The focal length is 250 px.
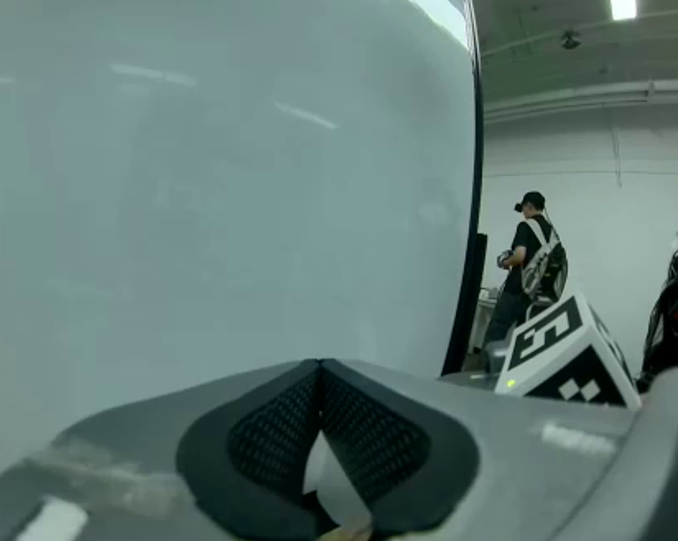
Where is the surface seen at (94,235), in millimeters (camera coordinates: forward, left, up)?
(97, 132, 14)

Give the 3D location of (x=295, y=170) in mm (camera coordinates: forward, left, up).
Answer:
(160, 30, 70)

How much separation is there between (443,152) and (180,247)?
280 mm

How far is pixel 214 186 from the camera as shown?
132 mm

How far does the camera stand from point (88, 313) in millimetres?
102

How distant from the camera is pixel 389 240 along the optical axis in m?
0.23

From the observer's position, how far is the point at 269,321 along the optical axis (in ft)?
0.57

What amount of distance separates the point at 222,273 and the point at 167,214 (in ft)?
0.16

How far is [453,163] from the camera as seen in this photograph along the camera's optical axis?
272 mm

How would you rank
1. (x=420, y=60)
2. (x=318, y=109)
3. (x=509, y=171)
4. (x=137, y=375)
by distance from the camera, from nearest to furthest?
(x=137, y=375), (x=318, y=109), (x=420, y=60), (x=509, y=171)

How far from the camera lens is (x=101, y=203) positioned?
0.313 ft

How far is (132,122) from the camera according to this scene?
0.09 meters

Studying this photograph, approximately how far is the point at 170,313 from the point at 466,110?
393mm

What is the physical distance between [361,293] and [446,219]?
0.15 meters

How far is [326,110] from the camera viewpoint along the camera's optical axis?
0.16 metres

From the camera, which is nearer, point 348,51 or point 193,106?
point 193,106

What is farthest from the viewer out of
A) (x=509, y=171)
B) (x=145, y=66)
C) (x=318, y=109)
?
(x=509, y=171)

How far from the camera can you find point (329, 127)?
0.17 meters

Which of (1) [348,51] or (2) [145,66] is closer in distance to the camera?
(2) [145,66]

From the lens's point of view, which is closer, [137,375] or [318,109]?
[137,375]

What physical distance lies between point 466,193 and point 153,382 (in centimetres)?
37.6

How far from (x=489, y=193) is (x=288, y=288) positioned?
336.5 cm

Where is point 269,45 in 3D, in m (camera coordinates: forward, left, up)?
(0.125, 0.046, 0.156)
